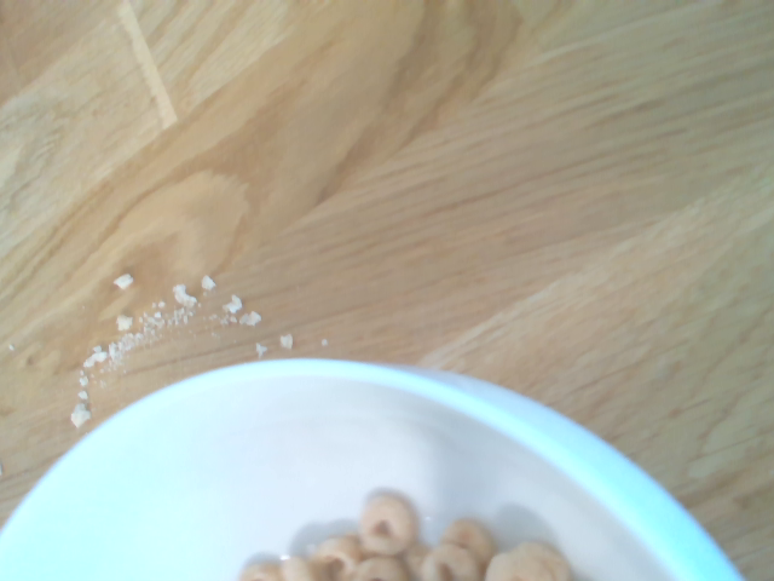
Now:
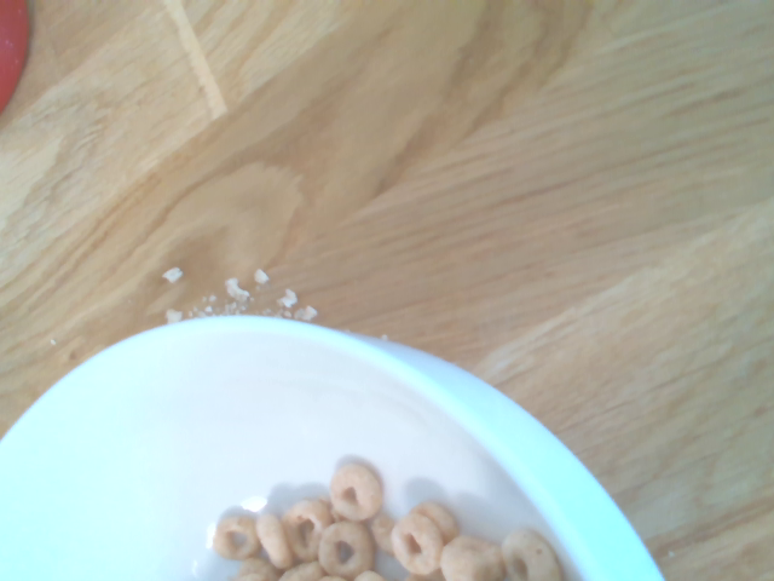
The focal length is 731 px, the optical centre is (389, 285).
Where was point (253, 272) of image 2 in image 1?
[200, 279]
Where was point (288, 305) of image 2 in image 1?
[233, 311]
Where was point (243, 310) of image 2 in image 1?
[191, 316]
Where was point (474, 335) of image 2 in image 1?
[409, 340]
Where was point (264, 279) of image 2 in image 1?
[211, 285]
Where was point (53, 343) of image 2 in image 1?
[11, 348]
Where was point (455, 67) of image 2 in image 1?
[393, 78]
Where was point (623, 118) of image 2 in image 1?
[549, 128]
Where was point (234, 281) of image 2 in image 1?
[181, 287]
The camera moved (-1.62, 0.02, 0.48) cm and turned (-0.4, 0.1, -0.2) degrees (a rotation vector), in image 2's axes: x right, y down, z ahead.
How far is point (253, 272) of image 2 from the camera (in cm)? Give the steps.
Same point in image 1: (200, 279)
Lens distortion: small
Corrected for the turn = (200, 279) rotated by (0.4, -0.1, 0.2) degrees = (199, 273)
Disparity in x = 199 - 253 = -54 px
Pixels from centre = 199 - 389 = -190 px
Depth = (focal length * move right - pixels from centre * move ahead) / disparity = (731 * (-1.62) - (-190) * 0.48) / (-54) = (-1184.22 - (-91.2)) / (-54) = -1093.02 / (-54) = 20.2 cm
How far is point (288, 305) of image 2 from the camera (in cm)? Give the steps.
Same point in image 1: (233, 311)
Lens distortion: small
Corrected for the turn = (233, 311) rotated by (0.4, -0.1, 0.2) degrees = (232, 305)
Disparity in x = 232 - 288 = -56 px
Pixels from centre = 232 - 389 = -157 px
Depth = (focal length * move right - pixels from centre * move ahead) / disparity = (731 * (-1.62) - (-157) * 0.48) / (-56) = (-1184.22 - (-75.36)) / (-56) = -1108.86 / (-56) = 19.8 cm
